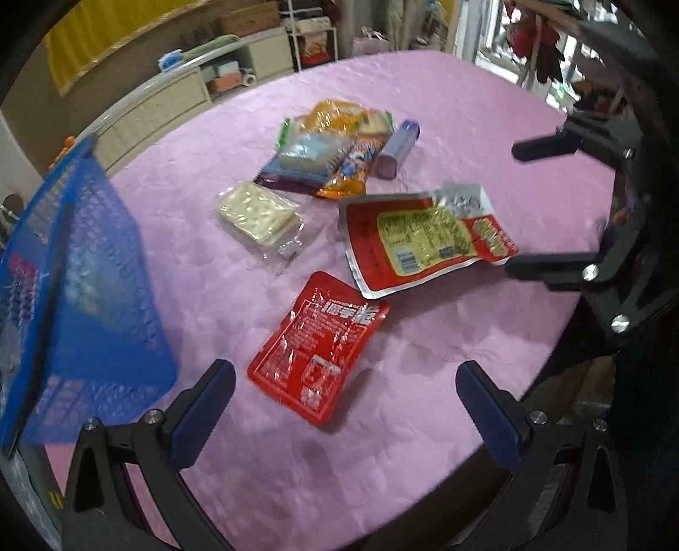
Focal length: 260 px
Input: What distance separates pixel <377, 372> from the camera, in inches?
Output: I'd estimate 5.7 inches.
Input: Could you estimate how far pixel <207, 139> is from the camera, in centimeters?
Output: Around 27.0 centimeters.
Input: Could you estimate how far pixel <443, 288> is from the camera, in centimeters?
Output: Roughly 16.5 centimeters from the viewpoint.
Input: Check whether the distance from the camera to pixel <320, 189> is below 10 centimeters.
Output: No.
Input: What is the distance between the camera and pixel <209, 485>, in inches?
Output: Close to 4.4 inches.
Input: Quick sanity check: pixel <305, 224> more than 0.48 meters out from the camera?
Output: No.
